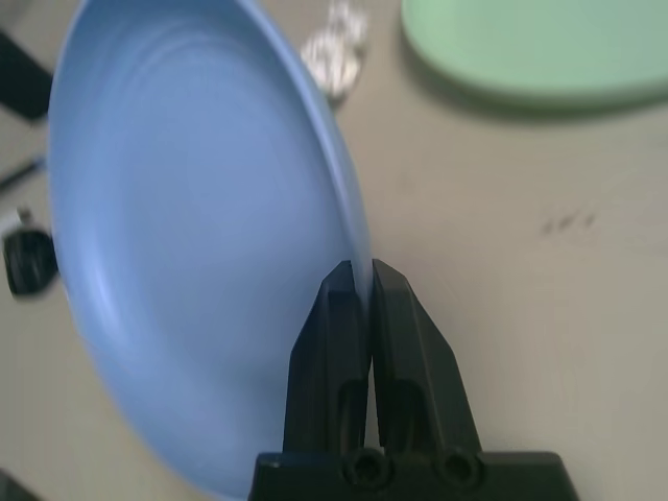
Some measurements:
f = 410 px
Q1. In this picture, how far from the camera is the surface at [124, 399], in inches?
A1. 7.7

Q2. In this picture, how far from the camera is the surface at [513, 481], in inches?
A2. 2.3

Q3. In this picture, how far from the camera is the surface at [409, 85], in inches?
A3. 9.5

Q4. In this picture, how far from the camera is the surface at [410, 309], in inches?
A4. 3.8

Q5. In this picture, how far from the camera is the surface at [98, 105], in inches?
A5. 7.3

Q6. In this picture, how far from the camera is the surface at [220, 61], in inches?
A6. 5.7

